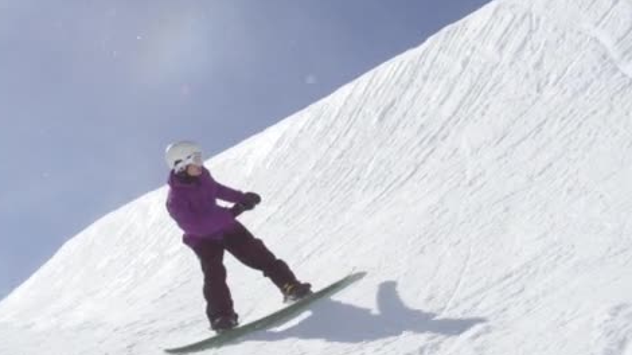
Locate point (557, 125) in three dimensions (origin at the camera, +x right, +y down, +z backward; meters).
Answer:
(2.00, -0.43, -5.58)

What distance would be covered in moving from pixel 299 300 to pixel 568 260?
1.74 metres

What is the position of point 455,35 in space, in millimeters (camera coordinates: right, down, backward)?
(1887, -1923, -9116)

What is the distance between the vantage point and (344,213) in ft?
21.7

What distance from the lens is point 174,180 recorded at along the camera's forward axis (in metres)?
4.81

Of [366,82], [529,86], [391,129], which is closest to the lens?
[529,86]

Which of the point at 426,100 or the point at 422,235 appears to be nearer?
the point at 422,235

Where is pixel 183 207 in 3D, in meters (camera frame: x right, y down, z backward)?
(-0.92, 0.21, -4.75)

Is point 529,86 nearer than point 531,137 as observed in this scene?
No

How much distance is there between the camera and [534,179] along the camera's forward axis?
4.89 m

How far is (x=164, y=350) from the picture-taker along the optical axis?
171 inches

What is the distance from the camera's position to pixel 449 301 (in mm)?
3639

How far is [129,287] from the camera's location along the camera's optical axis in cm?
723

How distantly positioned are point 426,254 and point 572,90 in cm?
254

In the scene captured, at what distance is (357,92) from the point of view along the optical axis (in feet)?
32.1

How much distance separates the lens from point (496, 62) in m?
7.66

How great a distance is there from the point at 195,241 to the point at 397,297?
155 centimetres

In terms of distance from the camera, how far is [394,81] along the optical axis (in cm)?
918

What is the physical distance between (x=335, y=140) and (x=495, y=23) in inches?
99.6

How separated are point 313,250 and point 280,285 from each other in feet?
4.51

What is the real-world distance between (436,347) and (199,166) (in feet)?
7.83

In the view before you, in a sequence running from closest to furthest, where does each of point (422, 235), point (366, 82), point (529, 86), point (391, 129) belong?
point (422, 235) → point (529, 86) → point (391, 129) → point (366, 82)
